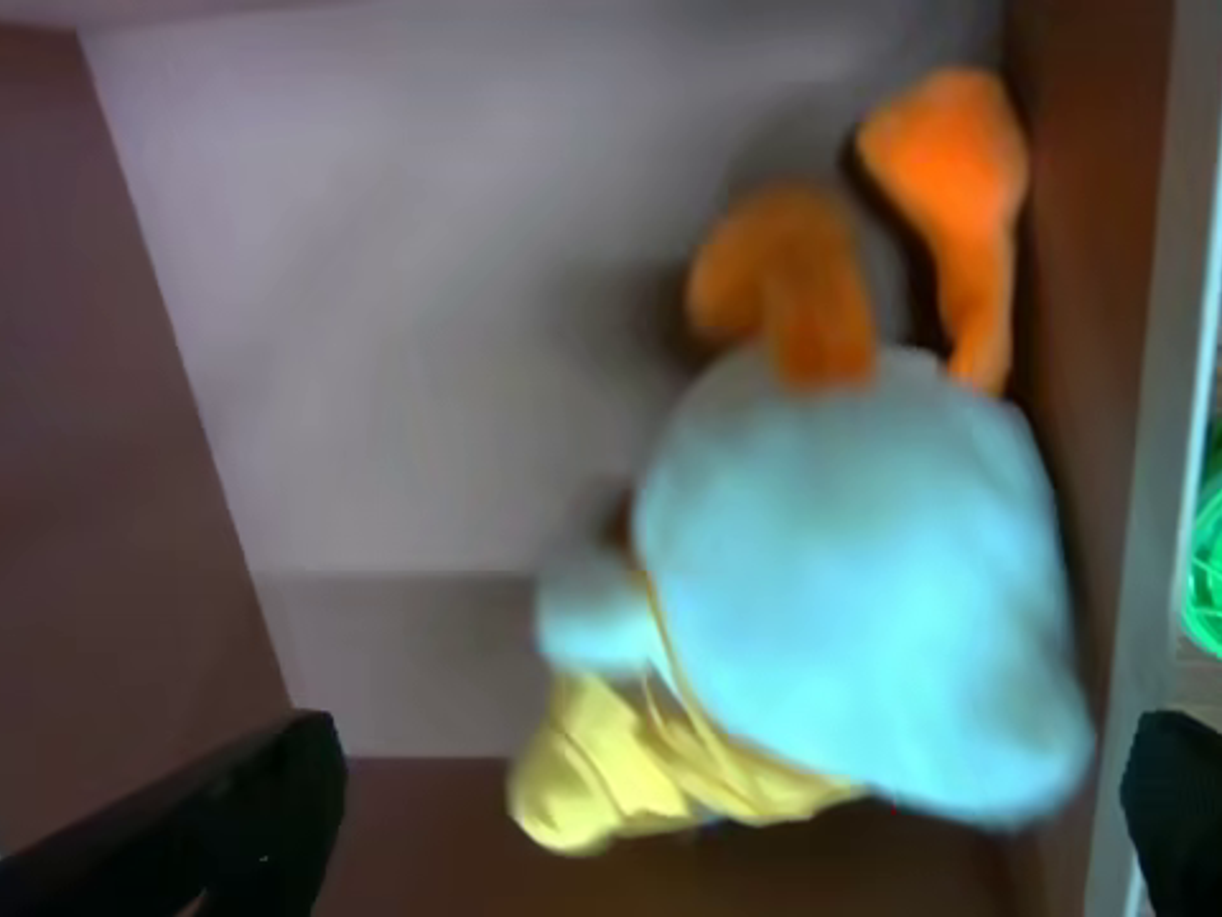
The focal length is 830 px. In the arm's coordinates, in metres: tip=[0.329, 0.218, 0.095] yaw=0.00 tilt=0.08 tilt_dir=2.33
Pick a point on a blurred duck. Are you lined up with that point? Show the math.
Blurred duck: pixel (856, 587)
Going straight down, the gripper lands at: (734, 598)
Offset right in the image ≈ 0.018 m
Offset up in the image ≈ 0.003 m
Image right, in the arm's axes = (cos(yaw), sin(yaw)) = (cos(0.00), sin(0.00)) = (1.000, 0.000)
Image up, in the arm's axes = (-sin(yaw), cos(yaw)) = (0.000, 1.000)
Move = offset right × image right + offset up × image up = 0.018 × (1.000, 0.000) + 0.003 × (0.000, 1.000) = (0.018, 0.003) m
New position = tip + move = (0.329, 0.218) + (0.018, 0.003) = (0.347, 0.221) m
Distance to move = √(0.018² + 0.003²) = 0.018 m
Lined up (within 0.02 m)? 0.018 < 0.02, so yes
